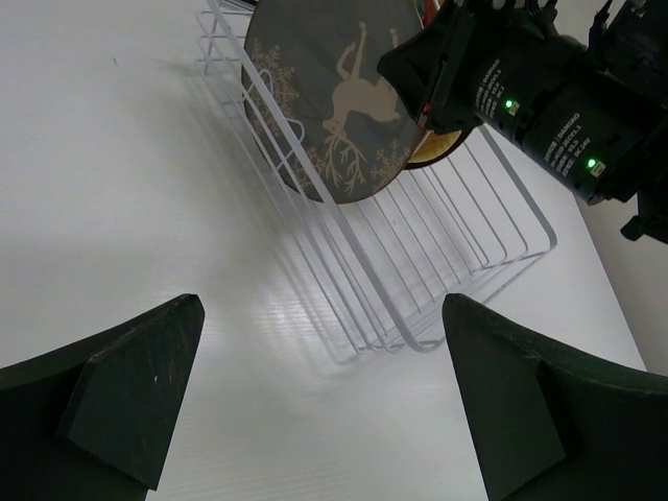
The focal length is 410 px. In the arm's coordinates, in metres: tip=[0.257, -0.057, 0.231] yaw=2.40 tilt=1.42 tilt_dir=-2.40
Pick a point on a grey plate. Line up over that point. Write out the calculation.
Grey plate: at (316, 49)
Where the gripper would land: (186, 398)
Offset right in the picture ≈ 0.034 m
Offset up in the picture ≈ 0.282 m
Picture right, in the arm's axes = (cos(yaw), sin(yaw)) = (cos(2.40), sin(2.40)) = (-0.737, 0.675)
Picture up, in the arm's axes = (-sin(yaw), cos(yaw)) = (-0.675, -0.737)
Move = offset right × picture right + offset up × picture up = 0.034 × (-0.737, 0.675) + 0.282 × (-0.675, -0.737) = (-0.215, -0.185) m
Goal = tip + move = (0.257, -0.057) + (-0.215, -0.185) = (0.042, -0.242) m
Distance to move = √((-0.215)² + (-0.185)²) = 0.284 m
Already lined up (within 0.02 m)? 0.284 ≥ 0.02, so no
